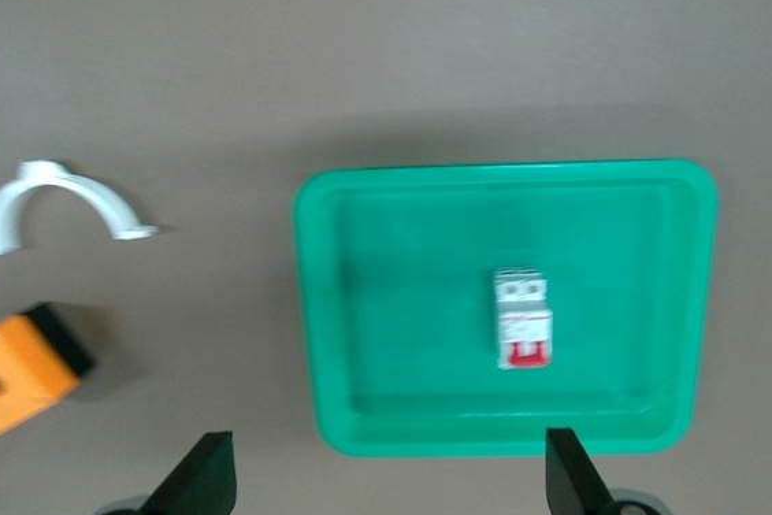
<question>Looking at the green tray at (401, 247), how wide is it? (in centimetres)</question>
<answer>33.3 cm</answer>
